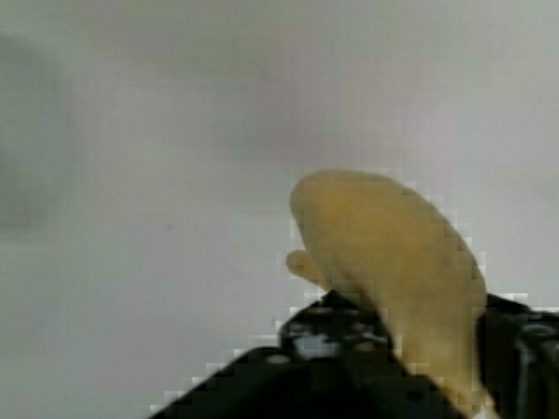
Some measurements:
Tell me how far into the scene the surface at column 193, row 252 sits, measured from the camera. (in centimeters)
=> 30.1 centimeters.
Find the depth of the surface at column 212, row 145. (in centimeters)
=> 30.3 centimeters.
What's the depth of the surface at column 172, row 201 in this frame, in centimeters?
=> 30.4 centimeters.
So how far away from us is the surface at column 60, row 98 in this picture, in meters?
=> 0.296 meters.
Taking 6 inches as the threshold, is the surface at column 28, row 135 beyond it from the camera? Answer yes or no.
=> Yes.
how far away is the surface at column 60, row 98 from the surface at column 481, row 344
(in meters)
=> 0.249 meters.
